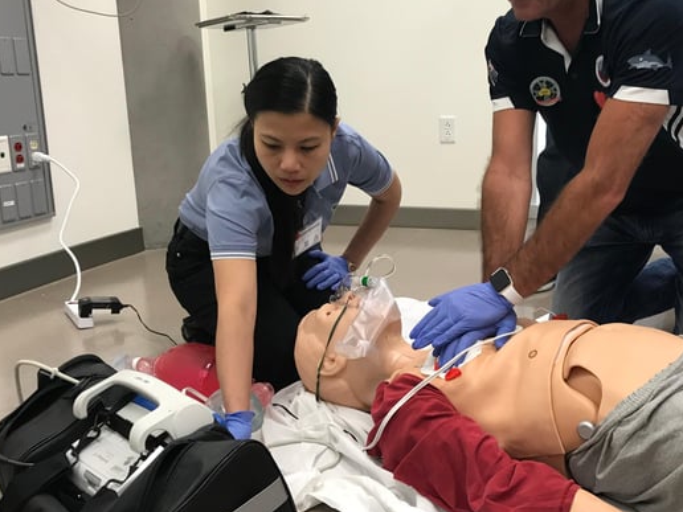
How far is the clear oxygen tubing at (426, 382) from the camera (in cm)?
136.6
